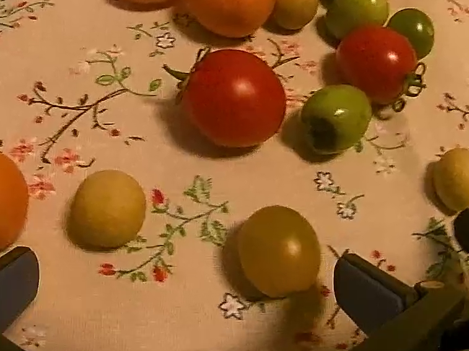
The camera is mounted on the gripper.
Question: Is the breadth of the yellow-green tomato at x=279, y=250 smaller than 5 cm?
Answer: Yep.

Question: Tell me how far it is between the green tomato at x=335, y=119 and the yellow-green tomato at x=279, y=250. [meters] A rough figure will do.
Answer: ~0.05 m.

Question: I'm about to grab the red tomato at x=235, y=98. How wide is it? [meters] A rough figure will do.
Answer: ~0.03 m.

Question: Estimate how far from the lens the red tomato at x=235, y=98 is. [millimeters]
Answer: ~143 mm.

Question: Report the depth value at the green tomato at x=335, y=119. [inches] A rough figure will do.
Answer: ~6 in.

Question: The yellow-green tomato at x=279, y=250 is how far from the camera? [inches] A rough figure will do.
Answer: ~5 in.

